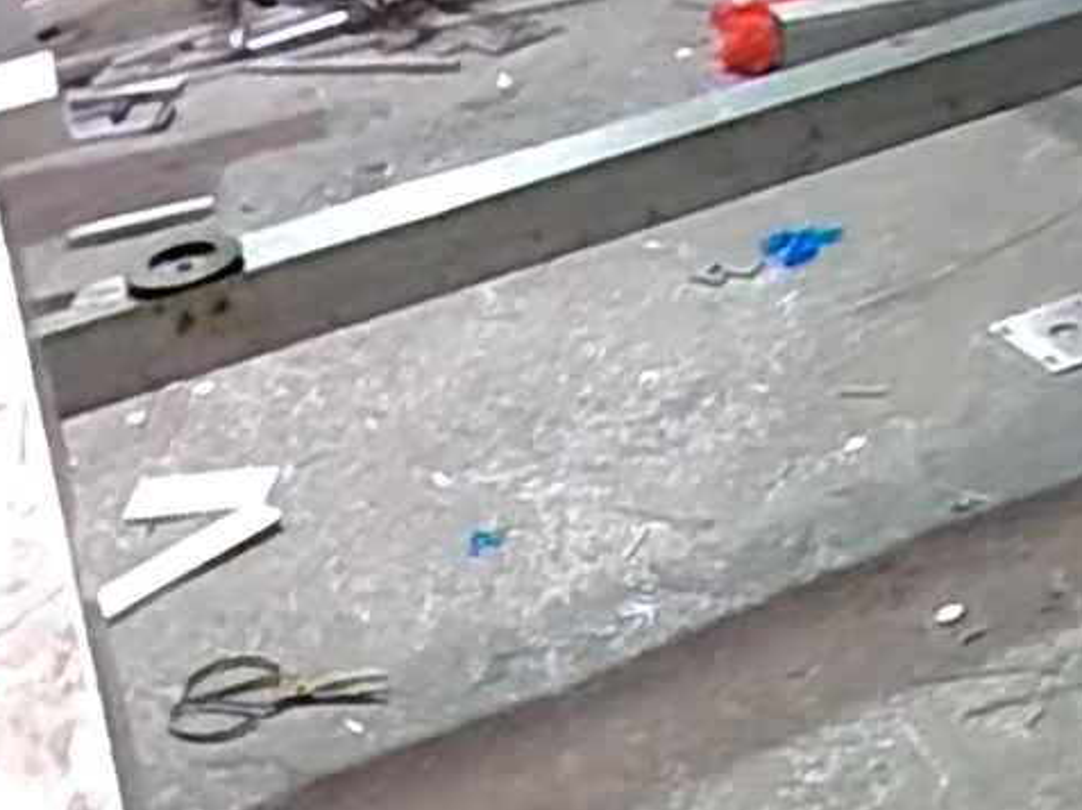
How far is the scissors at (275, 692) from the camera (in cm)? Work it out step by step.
Edge pixels: (167, 727), (388, 673)
Physical span parallel to the image plane: about 19.5 cm
Apparent span = sqrt((388 - 167)^2 + (727 - 673)^2) = 228 px
Focal length: about 1660 px
Depth = focal length * physical span / apparent span = 1660 * 19.5 / 228 = 142.0 cm
